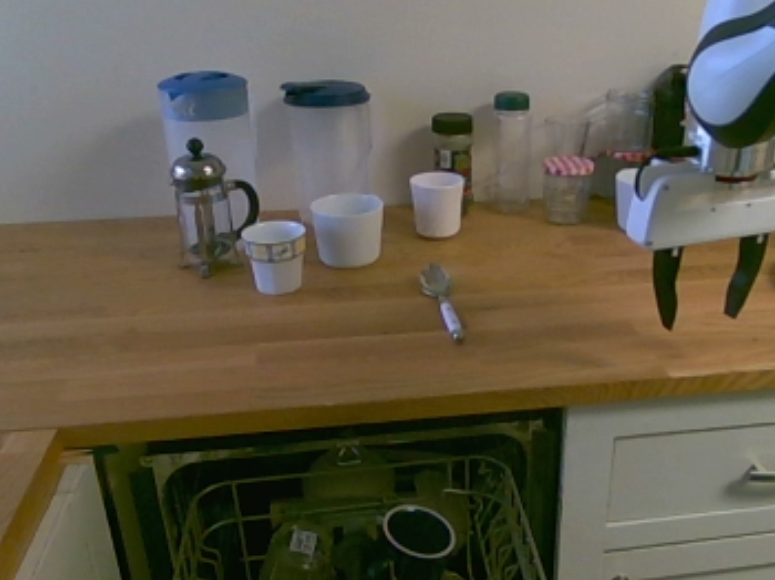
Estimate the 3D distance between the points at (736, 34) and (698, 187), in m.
0.192
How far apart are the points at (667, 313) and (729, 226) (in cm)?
10.6
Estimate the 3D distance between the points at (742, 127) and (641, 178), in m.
0.152
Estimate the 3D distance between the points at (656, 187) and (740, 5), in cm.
17.2
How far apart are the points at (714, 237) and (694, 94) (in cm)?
20.6
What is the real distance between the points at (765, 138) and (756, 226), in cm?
21.0
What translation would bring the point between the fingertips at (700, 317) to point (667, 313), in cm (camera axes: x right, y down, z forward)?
-4.3, -0.5, -3.1
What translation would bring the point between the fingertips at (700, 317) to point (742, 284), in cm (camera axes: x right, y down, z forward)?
4.2, -3.5, -0.9
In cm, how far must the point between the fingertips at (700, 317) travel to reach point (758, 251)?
9.0
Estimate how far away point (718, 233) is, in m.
0.881
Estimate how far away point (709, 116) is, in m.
0.708
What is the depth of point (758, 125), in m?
0.688
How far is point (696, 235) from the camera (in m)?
0.871
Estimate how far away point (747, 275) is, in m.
0.930
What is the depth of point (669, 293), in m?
0.898
